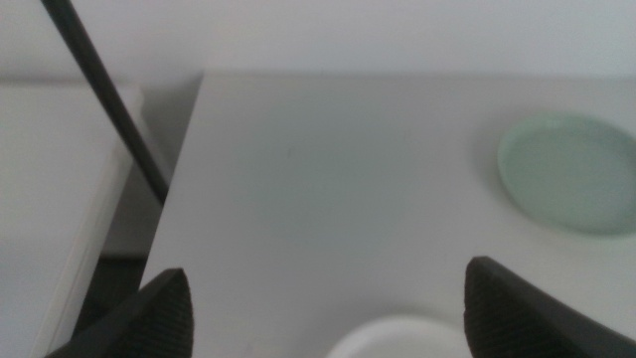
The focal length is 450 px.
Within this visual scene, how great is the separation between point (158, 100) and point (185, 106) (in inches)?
1.67

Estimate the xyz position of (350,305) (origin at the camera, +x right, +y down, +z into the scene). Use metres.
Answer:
(0.033, 0.128, 0.457)

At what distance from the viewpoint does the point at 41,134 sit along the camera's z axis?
24.51 inches

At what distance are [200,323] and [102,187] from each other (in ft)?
0.753

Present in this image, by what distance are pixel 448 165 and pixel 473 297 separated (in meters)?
0.471

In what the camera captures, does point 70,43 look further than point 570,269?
No

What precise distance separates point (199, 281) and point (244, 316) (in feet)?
0.216

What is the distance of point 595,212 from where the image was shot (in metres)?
0.513

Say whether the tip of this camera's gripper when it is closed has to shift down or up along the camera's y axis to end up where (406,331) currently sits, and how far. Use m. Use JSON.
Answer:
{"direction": "down", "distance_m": 0.114}

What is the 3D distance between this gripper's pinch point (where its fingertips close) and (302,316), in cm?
35.0

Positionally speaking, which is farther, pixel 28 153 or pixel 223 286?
pixel 28 153

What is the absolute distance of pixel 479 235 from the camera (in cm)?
50.1

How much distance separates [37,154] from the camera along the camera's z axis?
59.9 centimetres

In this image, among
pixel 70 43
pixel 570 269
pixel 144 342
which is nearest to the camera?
pixel 144 342

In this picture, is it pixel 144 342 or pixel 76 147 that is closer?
pixel 144 342

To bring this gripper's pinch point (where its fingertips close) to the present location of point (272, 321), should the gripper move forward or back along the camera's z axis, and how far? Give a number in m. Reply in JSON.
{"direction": "forward", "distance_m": 0.332}

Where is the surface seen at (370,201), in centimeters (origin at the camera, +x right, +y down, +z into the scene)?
(6.3, 2.6, 53.5)

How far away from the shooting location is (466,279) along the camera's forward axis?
0.117m

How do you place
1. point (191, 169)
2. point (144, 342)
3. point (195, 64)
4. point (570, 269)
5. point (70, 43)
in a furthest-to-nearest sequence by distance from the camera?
point (195, 64)
point (191, 169)
point (570, 269)
point (70, 43)
point (144, 342)

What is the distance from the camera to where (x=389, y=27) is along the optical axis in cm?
59.7

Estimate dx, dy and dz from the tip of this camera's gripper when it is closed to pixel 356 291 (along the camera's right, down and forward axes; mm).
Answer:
(36, 85, 346)

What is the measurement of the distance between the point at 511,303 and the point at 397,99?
568 mm

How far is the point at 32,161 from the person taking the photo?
0.592 meters

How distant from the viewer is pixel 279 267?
1.599 ft

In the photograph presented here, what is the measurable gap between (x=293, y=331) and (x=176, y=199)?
0.221 meters

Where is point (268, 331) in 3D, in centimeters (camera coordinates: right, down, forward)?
(-4.8, 15.0, 44.5)

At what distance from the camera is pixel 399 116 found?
24.41 inches
